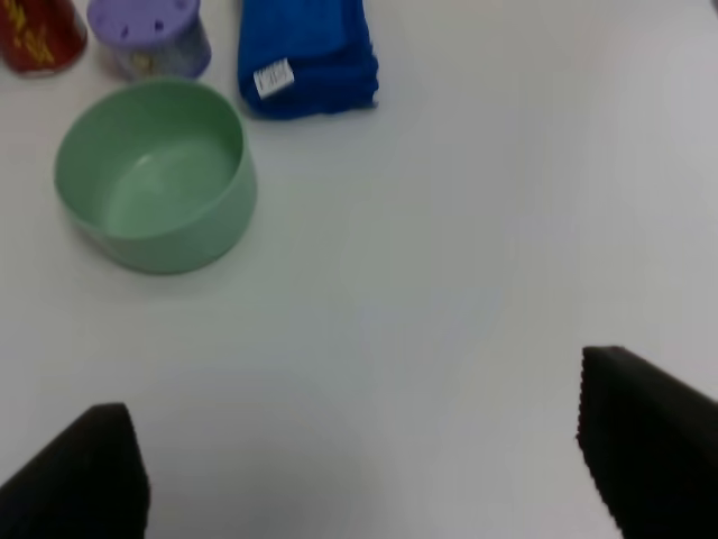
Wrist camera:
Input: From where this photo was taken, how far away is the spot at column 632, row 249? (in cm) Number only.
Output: 41.8
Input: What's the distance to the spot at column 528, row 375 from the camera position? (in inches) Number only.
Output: 14.9
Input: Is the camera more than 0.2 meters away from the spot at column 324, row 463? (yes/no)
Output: yes
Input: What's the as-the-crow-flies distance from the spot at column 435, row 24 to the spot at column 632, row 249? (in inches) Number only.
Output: 9.8
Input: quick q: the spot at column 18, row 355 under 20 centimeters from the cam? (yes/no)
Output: no
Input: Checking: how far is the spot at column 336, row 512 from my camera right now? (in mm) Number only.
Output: 348
